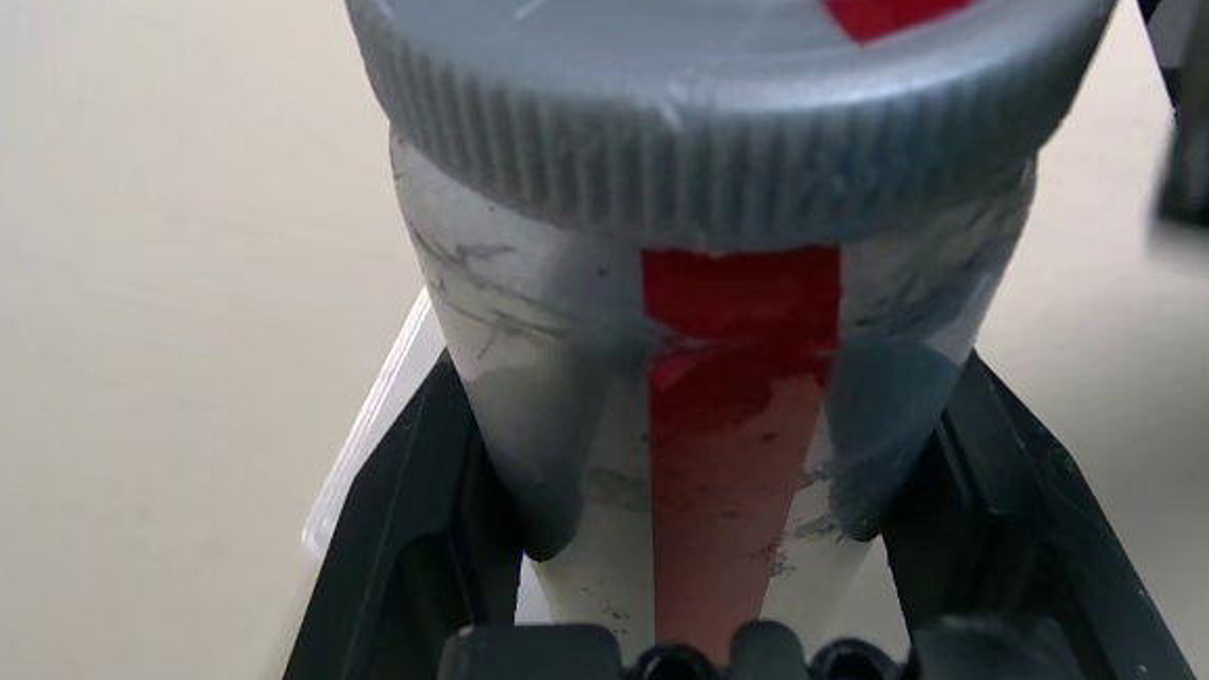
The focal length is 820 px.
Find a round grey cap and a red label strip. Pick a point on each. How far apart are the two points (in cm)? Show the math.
Round grey cap: at (724, 21), depth ≈ 4.9 cm
Red label strip: at (739, 390), depth ≈ 6.4 cm
Difference in the image plane ≈ 2.4 cm
Depth difference = 6.4 − 4.9 = 1.5 cm
Distance = √(difference in the image plane² + depth difference²) = √(2.4² + 1.5²) = 2.8 cm
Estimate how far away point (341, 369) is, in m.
0.275
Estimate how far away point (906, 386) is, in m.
0.071
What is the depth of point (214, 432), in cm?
26.0
